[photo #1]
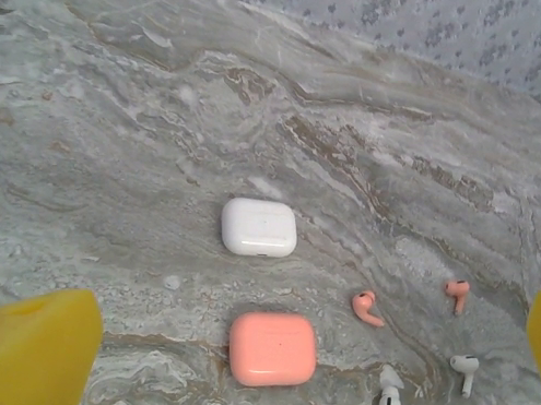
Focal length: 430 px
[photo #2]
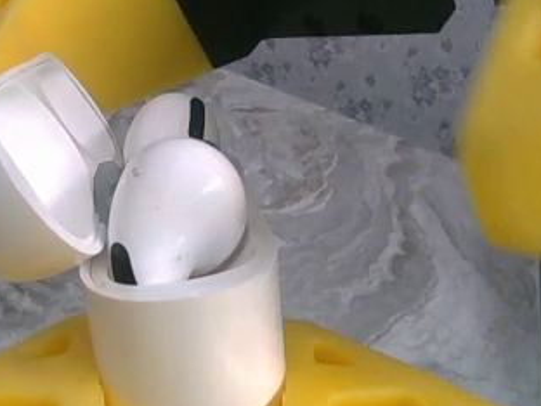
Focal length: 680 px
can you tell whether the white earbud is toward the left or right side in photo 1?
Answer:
right
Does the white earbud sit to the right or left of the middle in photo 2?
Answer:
left
